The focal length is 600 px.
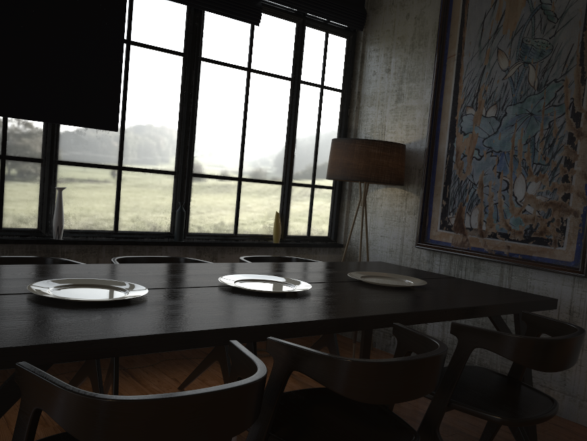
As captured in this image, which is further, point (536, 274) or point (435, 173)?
point (435, 173)

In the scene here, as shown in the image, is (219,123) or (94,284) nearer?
(94,284)

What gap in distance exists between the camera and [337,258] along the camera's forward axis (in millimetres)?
6493

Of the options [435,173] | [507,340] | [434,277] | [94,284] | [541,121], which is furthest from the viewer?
[435,173]

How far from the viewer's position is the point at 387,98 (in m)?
6.13

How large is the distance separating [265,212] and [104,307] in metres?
3.54

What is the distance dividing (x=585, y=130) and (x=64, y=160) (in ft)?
13.1

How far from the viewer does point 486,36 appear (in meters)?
5.15

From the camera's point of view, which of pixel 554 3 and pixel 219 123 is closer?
pixel 554 3

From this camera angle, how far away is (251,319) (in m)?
2.54

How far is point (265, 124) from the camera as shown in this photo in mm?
5876

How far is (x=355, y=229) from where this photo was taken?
6.43 m

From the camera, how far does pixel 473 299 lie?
3571 millimetres

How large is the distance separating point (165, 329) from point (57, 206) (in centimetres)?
280

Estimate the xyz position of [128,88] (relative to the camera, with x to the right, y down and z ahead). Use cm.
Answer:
(-137, -110, 501)

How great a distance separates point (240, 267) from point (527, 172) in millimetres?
2467

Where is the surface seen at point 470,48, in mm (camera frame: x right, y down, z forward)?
(1558, -1506, 5275)

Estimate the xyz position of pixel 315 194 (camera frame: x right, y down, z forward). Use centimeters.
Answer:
(23, -28, 635)

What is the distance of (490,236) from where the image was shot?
16.5 ft

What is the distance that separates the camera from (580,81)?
448cm

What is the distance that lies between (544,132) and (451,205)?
3.40 feet

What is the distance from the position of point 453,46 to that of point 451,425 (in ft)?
10.8

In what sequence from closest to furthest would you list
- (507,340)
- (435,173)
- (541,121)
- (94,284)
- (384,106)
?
(507,340) → (94,284) → (541,121) → (435,173) → (384,106)
